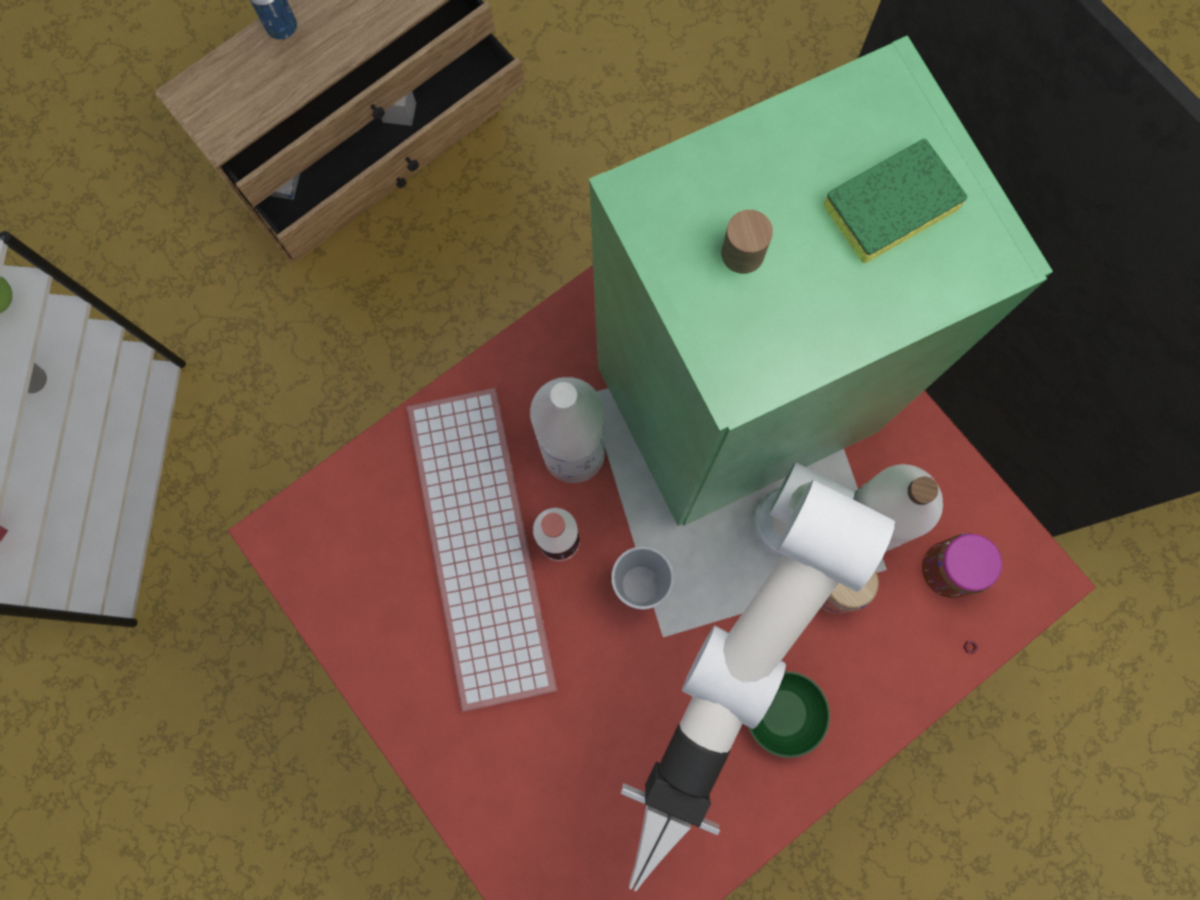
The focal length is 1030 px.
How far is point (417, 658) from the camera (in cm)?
141.2
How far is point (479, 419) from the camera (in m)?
1.465
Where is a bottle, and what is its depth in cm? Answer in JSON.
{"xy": [556, 534], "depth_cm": 128.2}
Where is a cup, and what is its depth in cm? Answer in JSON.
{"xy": [642, 577], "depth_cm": 142.6}
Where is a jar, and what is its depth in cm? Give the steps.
Location: (961, 565)
Edge pixels: (923, 575), (1000, 555)
Size in pixels = √((1000 - 923)² + (575 - 555)²) = 80 px
Actual size ≈ 10.5 cm
Depth = focal length · actual size / size in pixels = 1030 · 10.5 / 80 = 135.2 cm
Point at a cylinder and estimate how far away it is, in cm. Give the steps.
Location: (746, 241)
Edge pixels: (735, 272), (757, 211)
Size in pixels = √((757 - 735)² + (272 - 211)²) = 65 px
Actual size ≈ 5.5 cm
Depth = focal length · actual size / size in pixels = 1030 · 5.5 / 65 = 87.2 cm
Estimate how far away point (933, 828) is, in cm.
224.4
